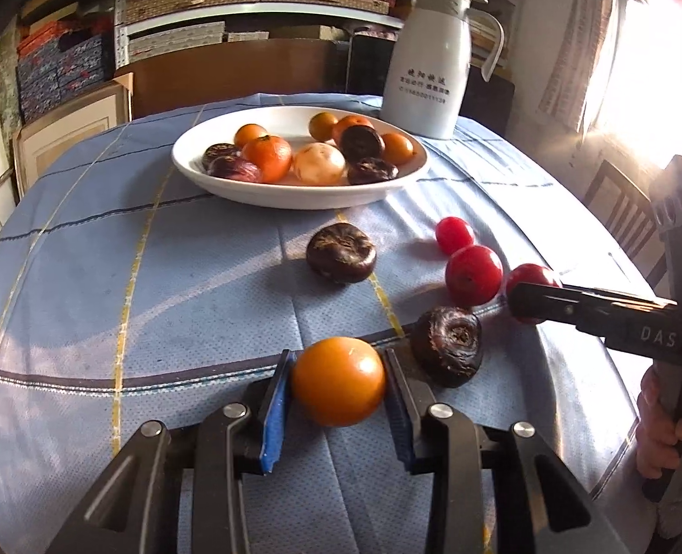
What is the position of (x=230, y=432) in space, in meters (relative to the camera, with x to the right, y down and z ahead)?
(-0.030, 0.042, 0.064)

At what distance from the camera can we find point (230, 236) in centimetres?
19.1

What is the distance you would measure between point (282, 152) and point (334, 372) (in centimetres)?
18.3

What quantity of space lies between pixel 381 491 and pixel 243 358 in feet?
0.302

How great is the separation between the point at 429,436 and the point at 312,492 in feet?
0.204

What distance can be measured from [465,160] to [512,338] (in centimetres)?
32.2

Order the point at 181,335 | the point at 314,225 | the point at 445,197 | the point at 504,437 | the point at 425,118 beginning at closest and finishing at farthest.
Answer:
1. the point at 504,437
2. the point at 181,335
3. the point at 314,225
4. the point at 445,197
5. the point at 425,118

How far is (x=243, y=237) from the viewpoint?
191mm

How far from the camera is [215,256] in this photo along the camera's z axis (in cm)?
17.6

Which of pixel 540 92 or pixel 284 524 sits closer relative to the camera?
pixel 284 524

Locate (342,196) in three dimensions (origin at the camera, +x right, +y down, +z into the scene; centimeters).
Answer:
(0.1, -5.3, 18.3)

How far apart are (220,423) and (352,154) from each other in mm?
255

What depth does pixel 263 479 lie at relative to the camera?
0.304 feet

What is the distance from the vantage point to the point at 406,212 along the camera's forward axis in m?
0.239

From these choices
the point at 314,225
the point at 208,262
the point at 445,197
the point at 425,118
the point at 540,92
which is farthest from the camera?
the point at 540,92

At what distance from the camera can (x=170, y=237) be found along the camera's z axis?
183mm

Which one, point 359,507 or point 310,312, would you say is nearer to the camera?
point 359,507

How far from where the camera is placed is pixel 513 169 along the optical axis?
396 mm

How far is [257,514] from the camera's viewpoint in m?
0.081

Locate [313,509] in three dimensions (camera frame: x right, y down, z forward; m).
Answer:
(-0.011, 0.095, 0.086)

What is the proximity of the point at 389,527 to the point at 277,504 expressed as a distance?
48mm

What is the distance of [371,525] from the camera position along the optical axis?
83mm

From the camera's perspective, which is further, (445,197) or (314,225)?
(445,197)
